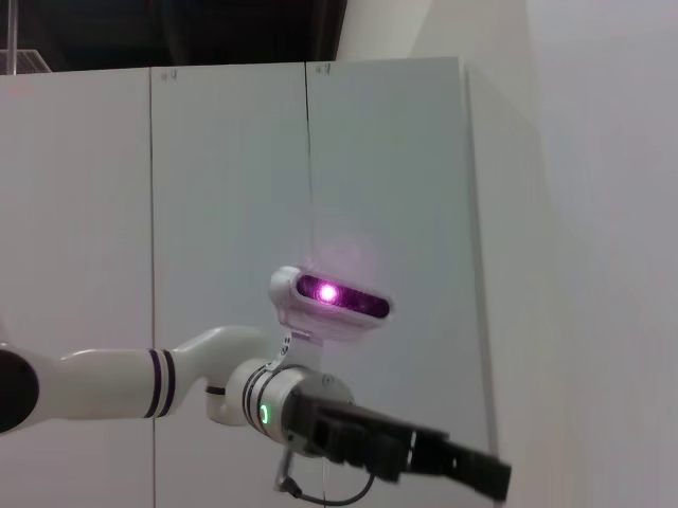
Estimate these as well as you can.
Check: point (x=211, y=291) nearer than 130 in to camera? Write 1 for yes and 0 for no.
1
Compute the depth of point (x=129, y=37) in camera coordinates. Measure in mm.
The camera is 3999 mm from point (x=129, y=37).
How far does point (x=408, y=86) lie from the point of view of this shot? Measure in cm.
The depth is 140.1 cm.
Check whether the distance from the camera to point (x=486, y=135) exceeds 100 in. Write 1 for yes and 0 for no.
0
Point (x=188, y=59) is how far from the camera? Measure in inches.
The camera is 157.4 in from point (x=188, y=59).
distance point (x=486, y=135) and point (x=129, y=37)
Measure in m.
Approximately 3.367 m.
